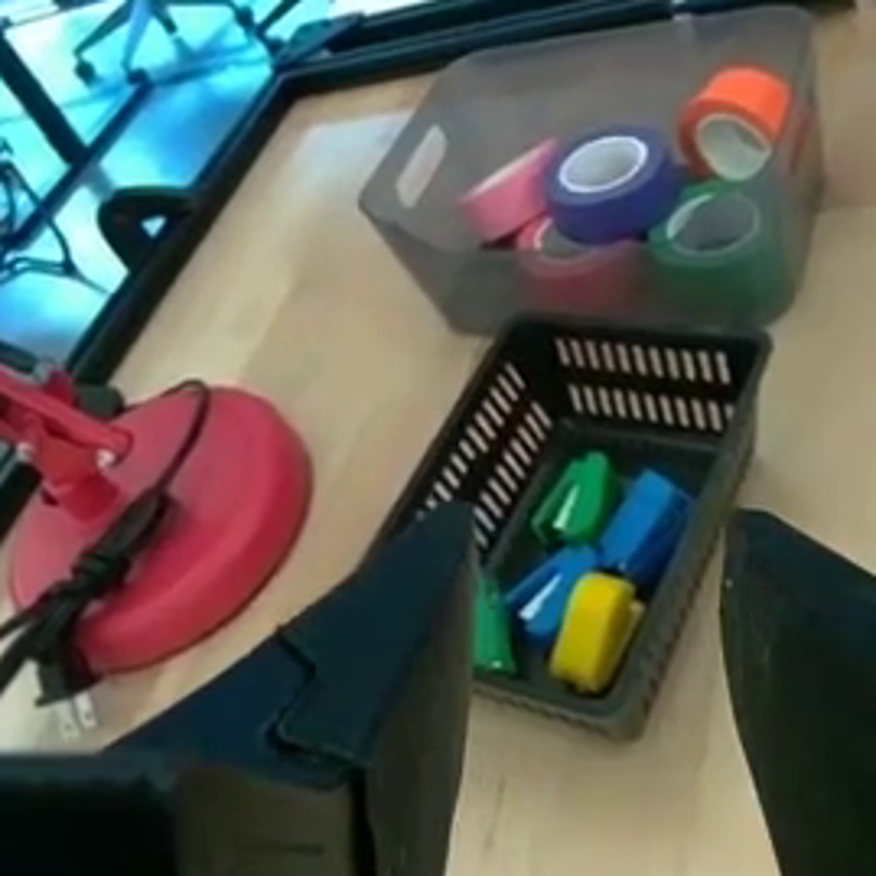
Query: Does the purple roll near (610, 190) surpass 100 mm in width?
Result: no
